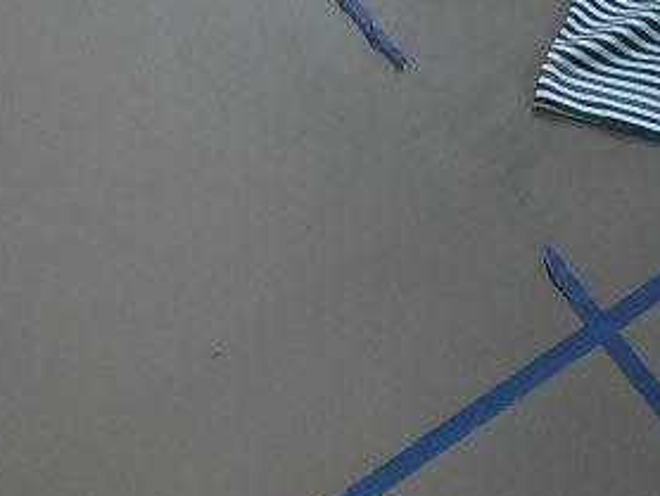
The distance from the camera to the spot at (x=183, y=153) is forty-eight centimetres.
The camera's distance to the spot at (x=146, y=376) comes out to forty-four centimetres.
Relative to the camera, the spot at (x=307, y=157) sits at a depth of forty-nine centimetres.
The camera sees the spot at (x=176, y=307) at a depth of forty-six centimetres.
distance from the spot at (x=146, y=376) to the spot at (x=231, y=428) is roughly four centimetres
